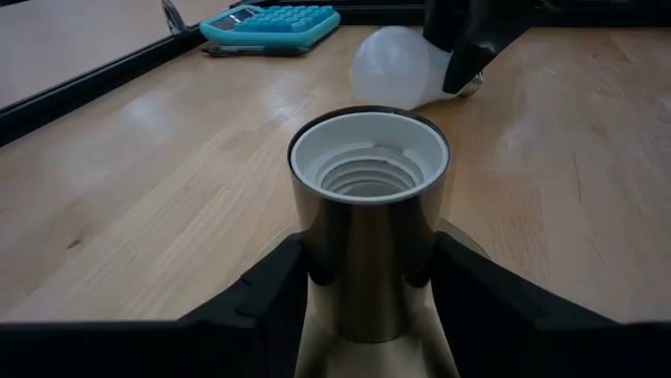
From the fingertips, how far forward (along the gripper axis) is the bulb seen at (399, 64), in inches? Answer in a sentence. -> The fingertips would come level with the bulb seen at (399, 64) after a forward move of 5.9 in.
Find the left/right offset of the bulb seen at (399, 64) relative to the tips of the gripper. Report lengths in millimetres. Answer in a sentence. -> Measured left/right from the fingertips, the bulb seen at (399, 64) sits 31 mm to the right.
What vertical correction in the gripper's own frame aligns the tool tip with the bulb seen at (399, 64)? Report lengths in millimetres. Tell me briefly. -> Move the gripper 58 mm up.
